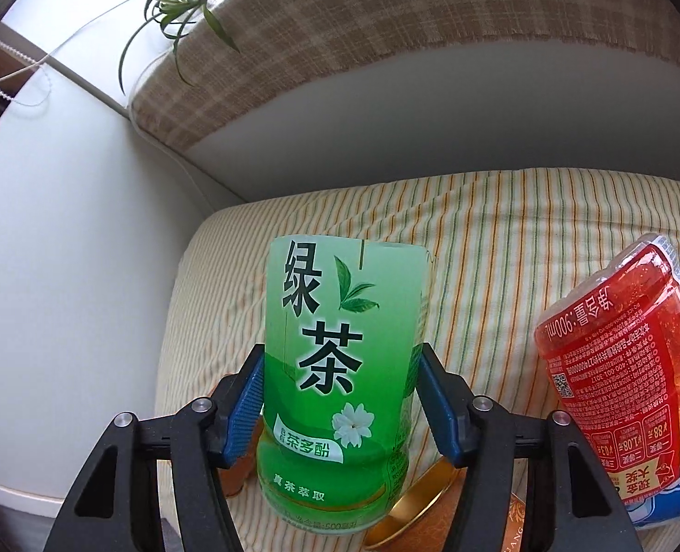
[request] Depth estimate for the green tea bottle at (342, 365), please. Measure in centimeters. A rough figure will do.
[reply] 8 cm.
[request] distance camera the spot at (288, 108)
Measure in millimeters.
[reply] 277 mm.
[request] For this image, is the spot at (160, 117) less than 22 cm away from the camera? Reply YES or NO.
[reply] NO.
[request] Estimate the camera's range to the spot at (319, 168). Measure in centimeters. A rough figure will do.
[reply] 37 cm.
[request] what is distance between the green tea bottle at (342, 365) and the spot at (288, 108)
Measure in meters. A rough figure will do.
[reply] 0.30 m.
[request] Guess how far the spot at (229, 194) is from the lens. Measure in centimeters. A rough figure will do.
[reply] 48 cm.
